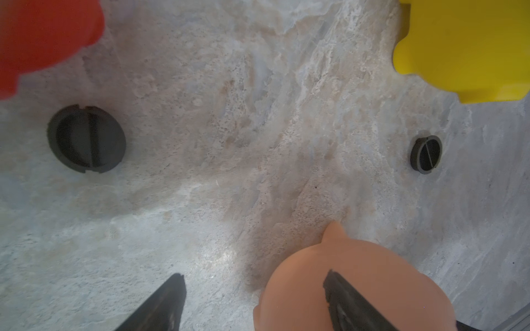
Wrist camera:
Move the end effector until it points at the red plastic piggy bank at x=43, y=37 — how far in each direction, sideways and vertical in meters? left 0.07, then up 0.10
